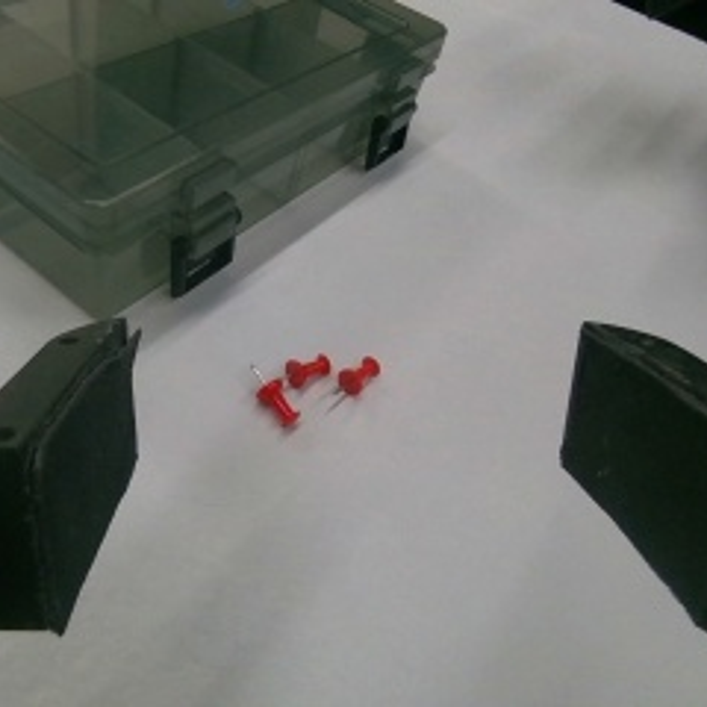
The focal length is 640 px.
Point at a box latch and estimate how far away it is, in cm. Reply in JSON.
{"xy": [210, 216], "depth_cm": 19.6}
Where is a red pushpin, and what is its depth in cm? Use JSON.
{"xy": [301, 372], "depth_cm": 19.9}
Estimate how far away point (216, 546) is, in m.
0.164
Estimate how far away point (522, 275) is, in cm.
26.1
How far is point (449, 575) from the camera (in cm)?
17.2
